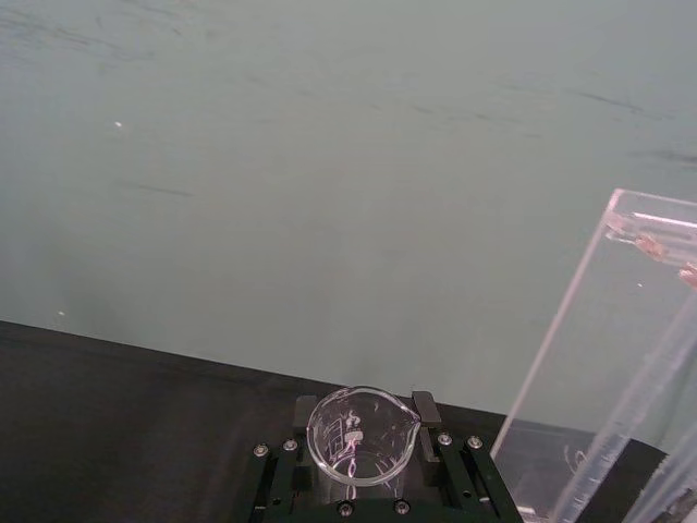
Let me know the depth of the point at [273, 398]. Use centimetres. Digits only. 29.1
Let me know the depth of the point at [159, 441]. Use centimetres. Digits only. 24.7
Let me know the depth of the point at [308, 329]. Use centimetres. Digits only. 74.1
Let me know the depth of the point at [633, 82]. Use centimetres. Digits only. 51.0
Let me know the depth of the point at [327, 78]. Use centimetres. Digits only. 54.3
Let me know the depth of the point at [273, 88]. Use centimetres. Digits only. 55.5
